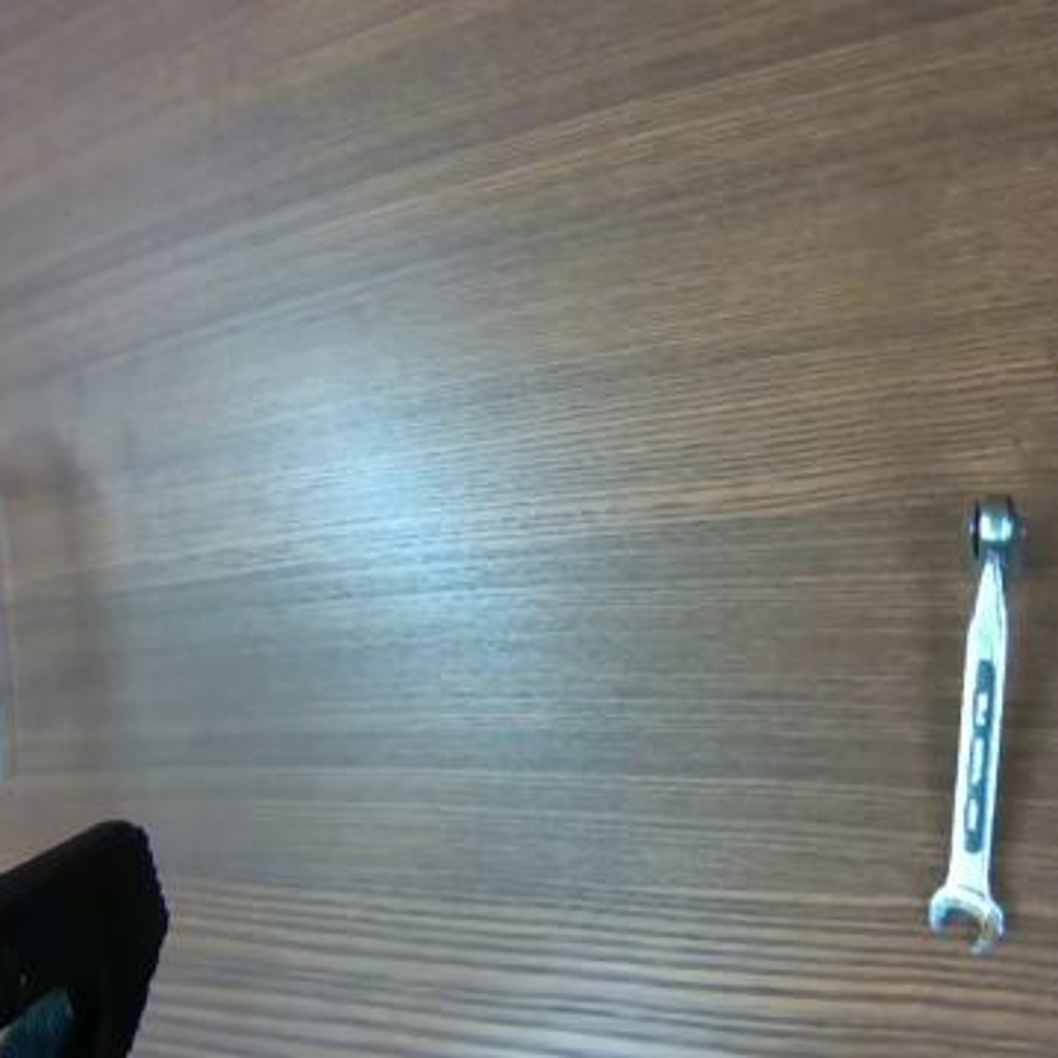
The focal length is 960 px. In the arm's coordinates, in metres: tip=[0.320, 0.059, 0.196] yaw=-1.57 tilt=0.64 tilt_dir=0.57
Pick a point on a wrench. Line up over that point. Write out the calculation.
Wrench: at (977, 724)
Spot straight below the gripper: (880, 707)
Gap right in the picture ≈ 0.028 m
Gap up in the picture ≈ -0.002 m
Picture right, in the arm's axes = (cos(yaw), sin(yaw)) = (cos(-1.57), sin(-1.57)) = (0.001, -1.000)
Picture up, in the arm's axes = (-sin(yaw), cos(yaw)) = (1.000, 0.001)
Move = gap right × picture right + gap up × picture up = 0.028 × (0.001, -1.000) + (-0.002) × (1.000, 0.001) = (-0.002, -0.028) m
Target = tip + move = (0.320, 0.059) + (-0.002, -0.028) = (0.318, 0.031) m
Length of the move = √((-0.002)² + (-0.028)²) = 0.028 m
Lined up to begin with (within 0.02 m)? 0.028 ≥ 0.02, so no
